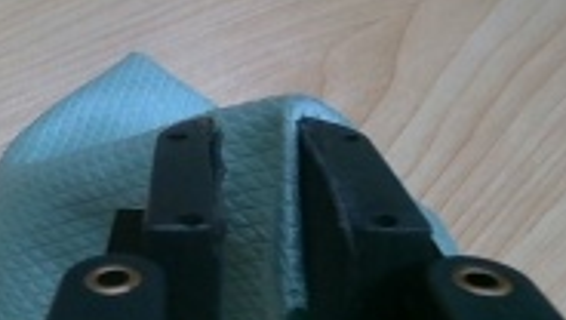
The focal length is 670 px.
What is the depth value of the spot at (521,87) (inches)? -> 10.1
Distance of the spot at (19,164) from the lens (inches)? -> 5.9
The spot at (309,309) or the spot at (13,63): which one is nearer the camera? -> spot at (309,309)
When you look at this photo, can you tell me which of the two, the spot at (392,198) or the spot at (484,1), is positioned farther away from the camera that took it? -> spot at (484,1)
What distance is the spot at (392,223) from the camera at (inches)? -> 3.2
